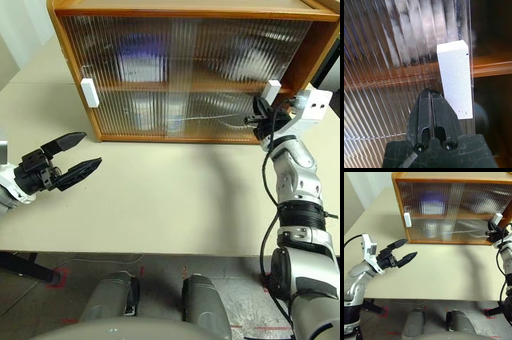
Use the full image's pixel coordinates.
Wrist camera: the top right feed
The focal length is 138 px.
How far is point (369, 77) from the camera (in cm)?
14.2
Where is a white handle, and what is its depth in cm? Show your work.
Position in the image: (455, 77)
Opposite edges: (441, 81), (470, 79)
Apparent size = sqrt((470 - 441)^2 + (81 - 79)^2) = 29 px
Physical size ≈ 2.0 cm
Depth = focal length * physical size / apparent size = 138 * 2.0 / 29 = 9.5 cm
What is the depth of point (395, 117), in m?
0.161
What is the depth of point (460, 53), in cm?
8.8
